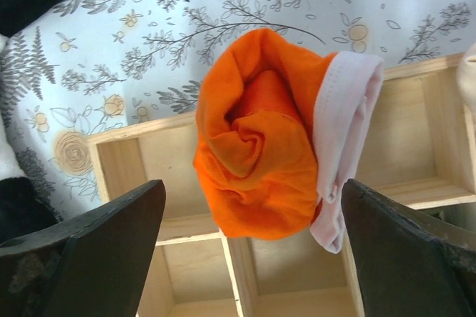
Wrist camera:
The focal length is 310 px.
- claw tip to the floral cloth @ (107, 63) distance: 0.182 metres.
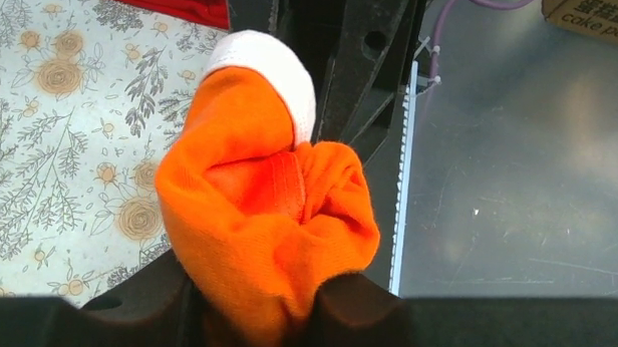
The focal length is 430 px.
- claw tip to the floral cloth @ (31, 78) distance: 0.372 metres.
